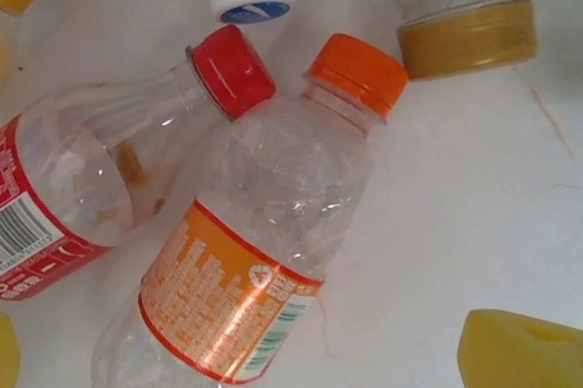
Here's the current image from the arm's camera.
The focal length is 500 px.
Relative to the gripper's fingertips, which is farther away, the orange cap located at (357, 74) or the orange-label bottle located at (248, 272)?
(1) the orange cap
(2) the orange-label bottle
(1) the orange cap
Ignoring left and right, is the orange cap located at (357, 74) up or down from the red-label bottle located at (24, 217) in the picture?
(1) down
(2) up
(2) up
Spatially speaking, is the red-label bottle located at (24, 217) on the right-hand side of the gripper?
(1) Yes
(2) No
(2) No
